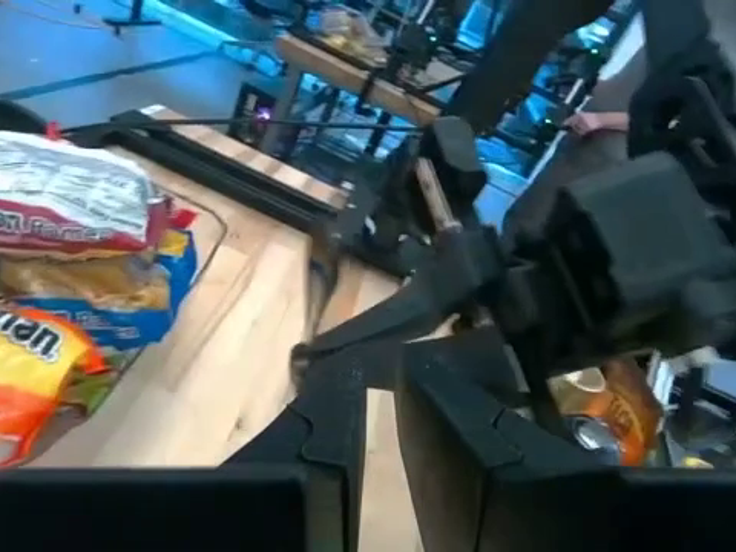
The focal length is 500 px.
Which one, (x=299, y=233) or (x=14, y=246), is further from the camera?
(x=299, y=233)

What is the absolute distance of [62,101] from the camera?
2412 millimetres

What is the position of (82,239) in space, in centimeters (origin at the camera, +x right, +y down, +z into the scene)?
(-14.1, -1.8, 23.7)

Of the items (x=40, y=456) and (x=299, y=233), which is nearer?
(x=40, y=456)

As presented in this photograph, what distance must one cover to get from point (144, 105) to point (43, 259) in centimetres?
294.8

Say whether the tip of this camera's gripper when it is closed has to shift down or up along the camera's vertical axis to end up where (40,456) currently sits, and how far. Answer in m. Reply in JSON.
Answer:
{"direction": "down", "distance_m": 0.085}

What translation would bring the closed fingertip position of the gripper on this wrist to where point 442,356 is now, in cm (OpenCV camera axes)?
(2.4, 1.0, 8.0)

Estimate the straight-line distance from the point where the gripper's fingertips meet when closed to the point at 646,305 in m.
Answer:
0.087

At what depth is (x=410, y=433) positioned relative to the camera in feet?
0.296

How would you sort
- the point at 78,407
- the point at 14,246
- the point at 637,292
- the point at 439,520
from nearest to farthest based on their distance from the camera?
the point at 439,520
the point at 637,292
the point at 14,246
the point at 78,407

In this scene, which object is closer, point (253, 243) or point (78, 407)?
point (78, 407)

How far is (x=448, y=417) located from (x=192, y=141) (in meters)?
0.685

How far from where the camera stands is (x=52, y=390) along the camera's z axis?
218 millimetres

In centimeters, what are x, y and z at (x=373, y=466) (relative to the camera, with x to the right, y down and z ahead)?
(0.4, 14.7, 38.2)

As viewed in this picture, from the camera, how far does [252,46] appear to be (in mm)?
4102

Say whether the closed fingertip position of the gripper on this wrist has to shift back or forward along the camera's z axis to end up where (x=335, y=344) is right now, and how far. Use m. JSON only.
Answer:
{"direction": "forward", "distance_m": 0.082}

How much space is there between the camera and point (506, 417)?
7.3cm

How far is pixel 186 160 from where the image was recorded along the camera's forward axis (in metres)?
0.632

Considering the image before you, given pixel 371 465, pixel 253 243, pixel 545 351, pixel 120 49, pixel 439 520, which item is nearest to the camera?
pixel 439 520

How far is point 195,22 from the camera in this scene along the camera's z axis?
13.441ft

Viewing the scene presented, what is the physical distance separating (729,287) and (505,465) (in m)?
0.125

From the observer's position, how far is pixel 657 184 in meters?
0.158

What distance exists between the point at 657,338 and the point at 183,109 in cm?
323.8

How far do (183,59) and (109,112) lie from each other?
1.554m

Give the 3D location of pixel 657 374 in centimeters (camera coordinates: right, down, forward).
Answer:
(34.6, 11.9, 61.1)

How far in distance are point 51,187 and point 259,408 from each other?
0.706ft

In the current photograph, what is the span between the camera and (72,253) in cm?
24.3
